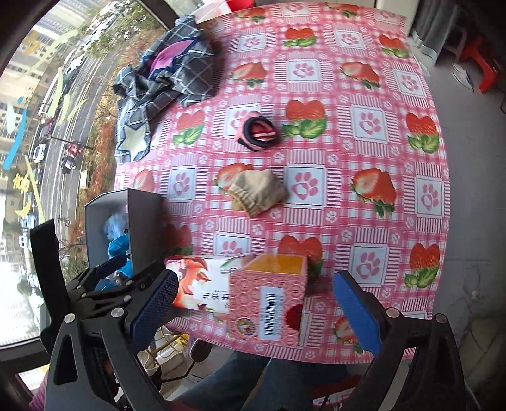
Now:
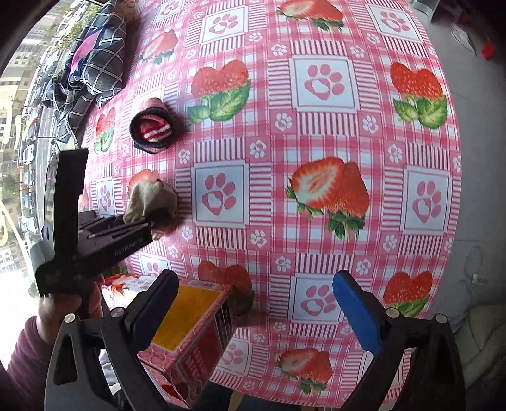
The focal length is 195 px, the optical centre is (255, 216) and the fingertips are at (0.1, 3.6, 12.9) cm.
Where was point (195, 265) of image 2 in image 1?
[277, 240]
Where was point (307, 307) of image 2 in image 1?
[360, 271]
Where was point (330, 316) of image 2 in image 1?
[375, 279]
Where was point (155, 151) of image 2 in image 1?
[257, 149]
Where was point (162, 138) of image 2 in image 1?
[268, 140]
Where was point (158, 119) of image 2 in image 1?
[268, 127]
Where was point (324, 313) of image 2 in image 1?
[371, 276]
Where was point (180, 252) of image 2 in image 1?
[265, 229]
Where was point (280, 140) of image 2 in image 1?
[345, 156]
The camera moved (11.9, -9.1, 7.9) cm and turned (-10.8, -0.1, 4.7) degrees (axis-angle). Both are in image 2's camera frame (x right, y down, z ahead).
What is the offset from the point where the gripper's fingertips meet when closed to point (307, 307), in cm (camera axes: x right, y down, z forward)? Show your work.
Same point in image 1: (360, 271)
Lens distortion: large, but it mostly cancels out here
Corrected for the turn = (360, 271) rotated by (10.8, 0.1, -4.7) degrees = (360, 225)
Shift in y = 225 - 307 = -82 px
Pixels from centre = 225 - 216 = 9 px
Depth = (focal length * move down - pixels from centre * move ahead) / shift = (195 * (-9.1) - 9 * 7.9) / (-82) = (-1774.5 - 71.1) / (-82) = -1845.6 / (-82) = 22.5 cm
Right of the camera: about 6.7 cm
Down from the camera: about 11.8 cm
Offset = (right, down, depth) - fingertips = (6.7, 11.8, 22.5) - (0.1, 3.6, 12.9) = (6.6, 8.2, 9.6) cm
Between the fingers? no
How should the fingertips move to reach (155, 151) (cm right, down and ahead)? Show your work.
Same point in image 1: (257, 149)
Lens distortion: too large to triangulate
Estimated depth: about 21.4 cm
Right of the camera: about -12.6 cm
Down from the camera: about -8.2 cm
Offset = (right, down, depth) - fingertips = (-12.6, -8.2, 21.4) - (0.1, 3.6, 12.9) = (-12.7, -11.8, 8.5) cm
Between the fingers? no
